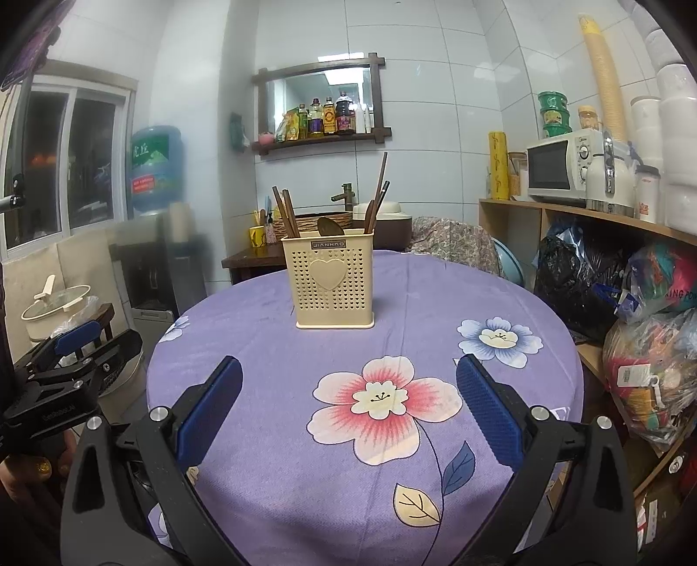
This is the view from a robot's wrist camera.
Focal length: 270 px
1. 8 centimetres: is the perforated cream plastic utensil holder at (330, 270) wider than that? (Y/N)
Y.
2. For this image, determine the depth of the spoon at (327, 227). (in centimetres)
~42.3 centimetres.
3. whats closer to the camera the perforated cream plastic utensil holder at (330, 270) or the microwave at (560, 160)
The perforated cream plastic utensil holder.
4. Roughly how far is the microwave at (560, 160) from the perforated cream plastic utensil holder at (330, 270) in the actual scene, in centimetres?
~94.2 centimetres.
